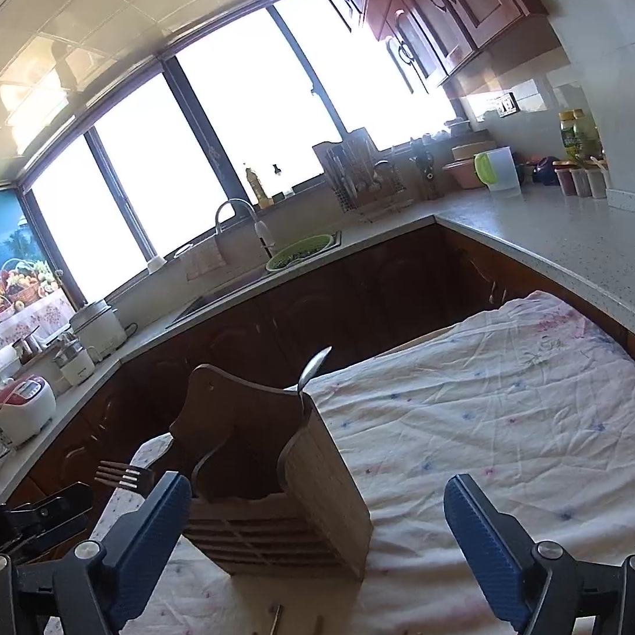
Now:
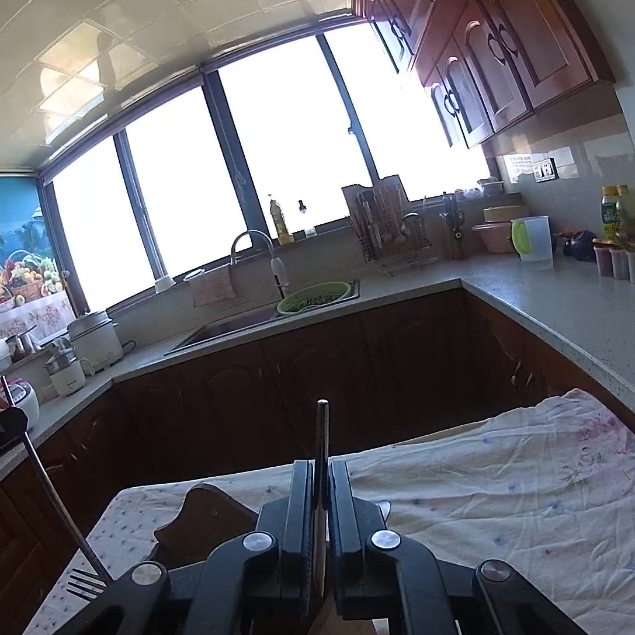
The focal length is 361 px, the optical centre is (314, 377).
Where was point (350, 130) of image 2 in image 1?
[312, 91]
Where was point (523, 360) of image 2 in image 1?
[498, 279]
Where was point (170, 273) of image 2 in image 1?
[160, 253]
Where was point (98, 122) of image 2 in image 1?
[67, 125]
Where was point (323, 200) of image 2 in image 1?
[297, 161]
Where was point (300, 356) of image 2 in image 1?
[293, 307]
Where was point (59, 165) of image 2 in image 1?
[35, 172]
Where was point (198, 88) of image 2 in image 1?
[159, 75]
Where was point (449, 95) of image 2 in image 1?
[402, 45]
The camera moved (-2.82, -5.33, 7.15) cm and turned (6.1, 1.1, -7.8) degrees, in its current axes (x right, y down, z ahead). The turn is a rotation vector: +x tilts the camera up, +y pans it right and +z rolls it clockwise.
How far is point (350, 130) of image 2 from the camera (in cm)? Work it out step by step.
Same point in image 1: (312, 91)
Lens distortion: too large to triangulate
Depth by eye ≈ 156.2 cm
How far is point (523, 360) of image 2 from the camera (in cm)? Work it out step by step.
Same point in image 1: (498, 279)
Lens distortion: too large to triangulate
Depth by eye ≈ 71.9 cm
